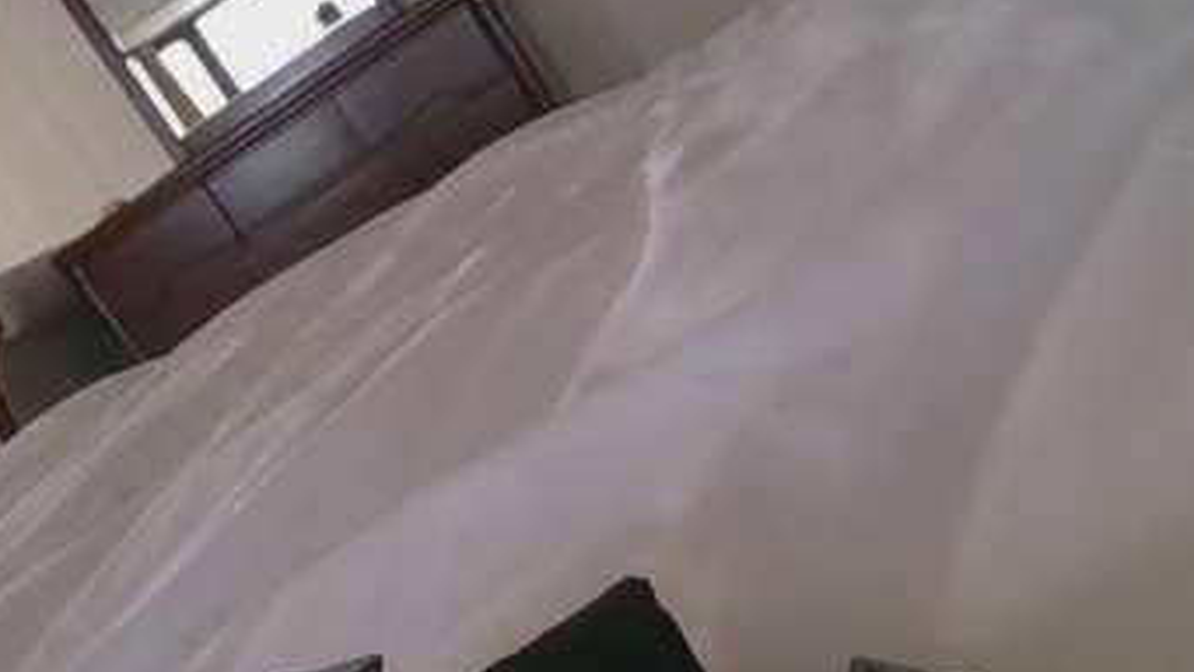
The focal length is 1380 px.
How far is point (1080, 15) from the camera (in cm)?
42.7
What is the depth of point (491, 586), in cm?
30.5
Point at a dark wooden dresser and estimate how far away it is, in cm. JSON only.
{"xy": [442, 78], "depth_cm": 288.7}
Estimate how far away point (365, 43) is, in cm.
287.7
